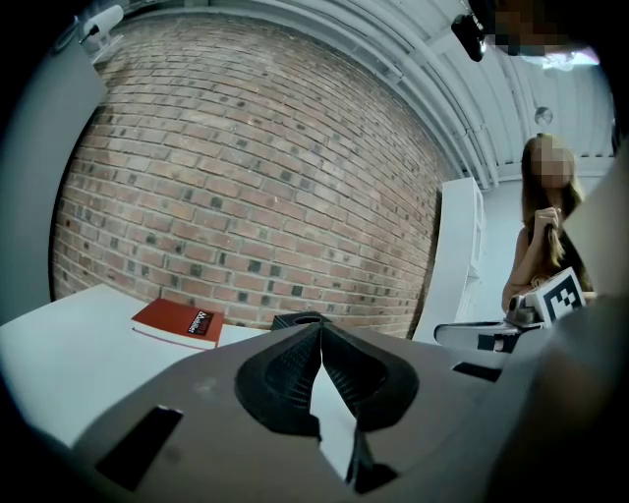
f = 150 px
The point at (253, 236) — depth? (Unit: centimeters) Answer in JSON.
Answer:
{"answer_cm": 47.5}
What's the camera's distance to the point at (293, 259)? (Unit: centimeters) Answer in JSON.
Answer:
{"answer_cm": 54.2}
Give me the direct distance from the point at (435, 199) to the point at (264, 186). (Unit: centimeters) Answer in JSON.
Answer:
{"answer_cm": 123.7}
